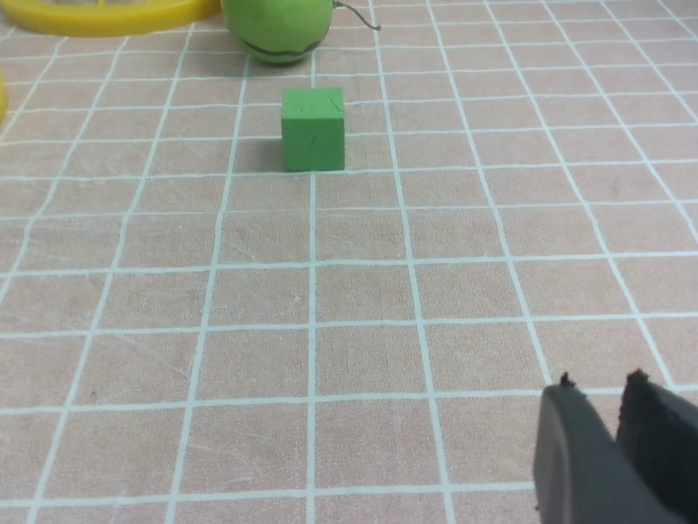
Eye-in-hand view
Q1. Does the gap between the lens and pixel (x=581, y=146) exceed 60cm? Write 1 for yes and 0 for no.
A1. 0

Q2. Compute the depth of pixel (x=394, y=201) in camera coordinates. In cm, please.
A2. It's 35.9cm away.

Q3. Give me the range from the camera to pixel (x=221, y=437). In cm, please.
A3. Pixel (x=221, y=437) sits about 25.1cm away.

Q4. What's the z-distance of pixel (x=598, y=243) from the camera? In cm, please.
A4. 33.1cm from the camera.

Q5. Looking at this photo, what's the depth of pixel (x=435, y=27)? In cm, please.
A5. 52.1cm.

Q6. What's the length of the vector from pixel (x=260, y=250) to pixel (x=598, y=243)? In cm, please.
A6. I get 16.8cm.

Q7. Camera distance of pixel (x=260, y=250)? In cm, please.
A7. About 33.0cm from the camera.

